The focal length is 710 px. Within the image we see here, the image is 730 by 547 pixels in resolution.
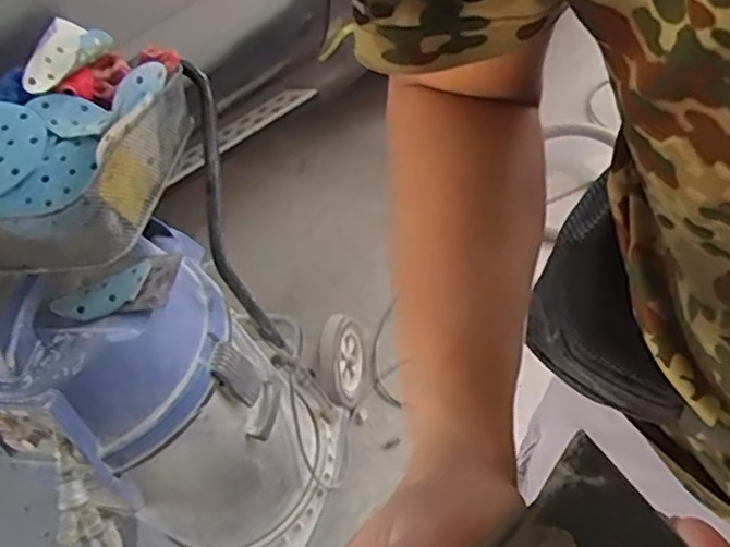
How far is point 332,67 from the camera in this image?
5.660ft

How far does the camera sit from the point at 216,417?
1037 mm

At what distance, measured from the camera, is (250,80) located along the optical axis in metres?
1.624

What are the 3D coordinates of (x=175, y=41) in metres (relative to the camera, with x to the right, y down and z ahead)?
(-0.374, -0.457, 1.411)

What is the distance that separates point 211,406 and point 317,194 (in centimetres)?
89.5

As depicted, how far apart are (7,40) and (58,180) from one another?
81.0 cm

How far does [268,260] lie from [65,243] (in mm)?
894

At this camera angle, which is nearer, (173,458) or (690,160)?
(690,160)

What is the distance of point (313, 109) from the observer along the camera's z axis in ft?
5.635

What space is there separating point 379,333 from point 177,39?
0.739 meters

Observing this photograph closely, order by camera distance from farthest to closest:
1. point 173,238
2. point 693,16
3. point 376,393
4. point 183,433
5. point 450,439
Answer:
point 376,393
point 173,238
point 183,433
point 450,439
point 693,16

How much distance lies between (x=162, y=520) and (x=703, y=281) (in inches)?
39.03

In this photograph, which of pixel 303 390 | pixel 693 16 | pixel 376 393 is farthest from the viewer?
pixel 376 393

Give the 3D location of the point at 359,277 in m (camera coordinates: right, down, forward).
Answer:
(-0.015, 0.010, 1.739)

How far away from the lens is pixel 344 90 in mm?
1764

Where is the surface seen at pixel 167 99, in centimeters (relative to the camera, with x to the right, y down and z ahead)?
(-27.0, -23.7, 97.1)

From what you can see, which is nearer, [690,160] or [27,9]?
[690,160]

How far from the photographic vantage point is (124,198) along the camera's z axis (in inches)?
34.48

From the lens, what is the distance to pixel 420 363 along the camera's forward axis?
0.312 m

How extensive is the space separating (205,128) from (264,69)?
639mm

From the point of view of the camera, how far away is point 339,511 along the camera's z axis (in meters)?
1.307

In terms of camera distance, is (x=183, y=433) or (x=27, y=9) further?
(x=27, y=9)

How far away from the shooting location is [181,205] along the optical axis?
1585 mm
